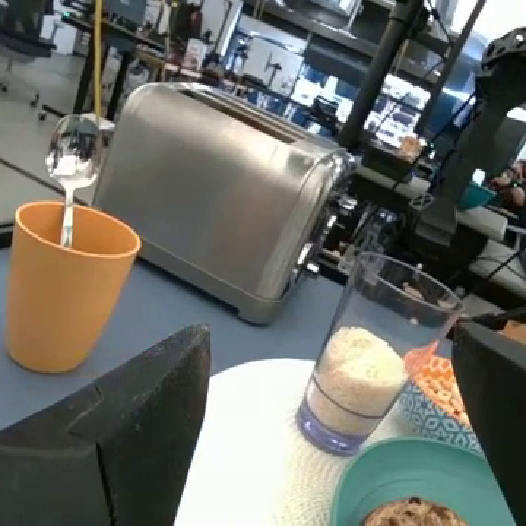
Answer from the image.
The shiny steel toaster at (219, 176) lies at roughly 49.5 centimeters from the camera.
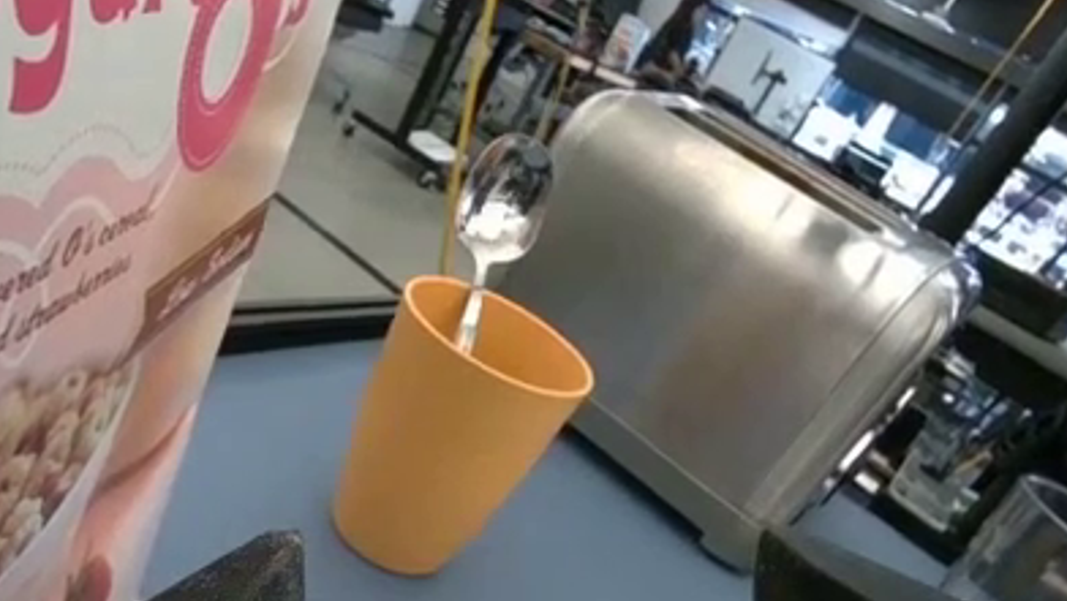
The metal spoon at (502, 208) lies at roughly 35.8 centimeters from the camera.
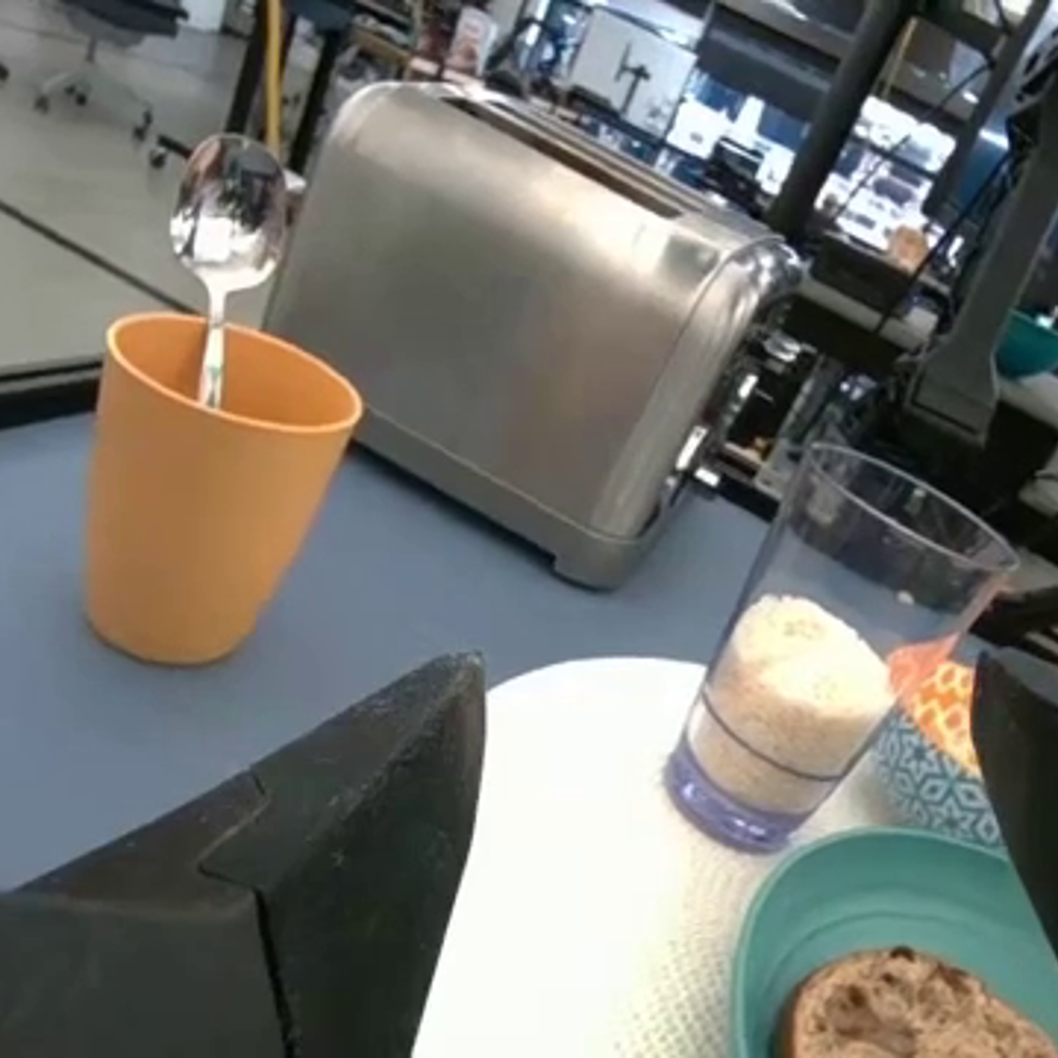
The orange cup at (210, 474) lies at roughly 29.8 centimeters from the camera.
